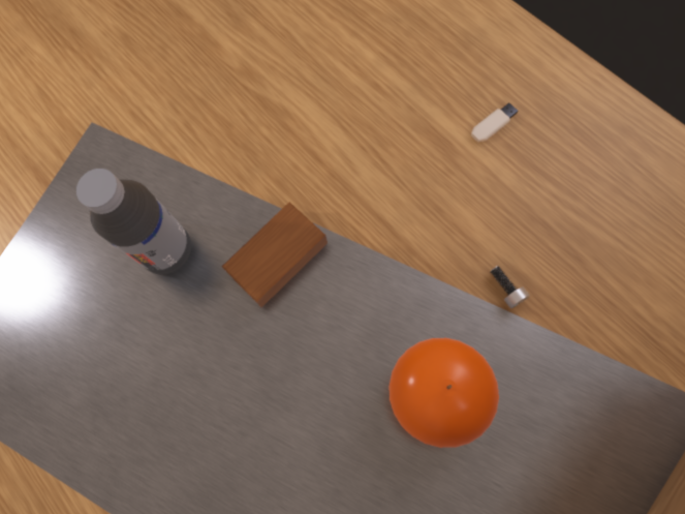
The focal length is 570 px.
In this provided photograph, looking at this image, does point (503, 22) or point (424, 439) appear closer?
point (424, 439)

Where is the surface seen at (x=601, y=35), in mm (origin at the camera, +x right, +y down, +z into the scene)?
(581, -496, 1317)

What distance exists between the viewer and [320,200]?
53.2cm

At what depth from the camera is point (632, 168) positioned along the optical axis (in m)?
0.522

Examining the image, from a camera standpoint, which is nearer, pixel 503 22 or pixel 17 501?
pixel 17 501

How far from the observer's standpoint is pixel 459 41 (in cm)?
57.4

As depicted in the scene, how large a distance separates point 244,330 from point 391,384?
0.143 meters

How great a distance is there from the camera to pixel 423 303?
496mm

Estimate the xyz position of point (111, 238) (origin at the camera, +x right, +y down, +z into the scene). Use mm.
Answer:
(-177, -14, 426)

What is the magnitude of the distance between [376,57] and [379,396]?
0.331 metres

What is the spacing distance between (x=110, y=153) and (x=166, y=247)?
15.4 centimetres

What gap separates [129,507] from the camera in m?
0.459

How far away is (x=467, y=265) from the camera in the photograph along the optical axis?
1.655ft

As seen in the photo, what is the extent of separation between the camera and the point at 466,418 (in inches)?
15.77

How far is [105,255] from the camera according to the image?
1.730 ft

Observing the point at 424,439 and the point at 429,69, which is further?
the point at 429,69

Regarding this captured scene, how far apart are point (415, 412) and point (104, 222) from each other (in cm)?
26.5

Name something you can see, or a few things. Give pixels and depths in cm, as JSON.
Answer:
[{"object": "plug", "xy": [493, 123], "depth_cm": 53.6}, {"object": "bolt", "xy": [509, 289], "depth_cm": 48.2}, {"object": "bottle", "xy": [134, 221], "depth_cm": 42.1}, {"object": "block", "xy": [275, 253], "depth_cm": 49.1}]
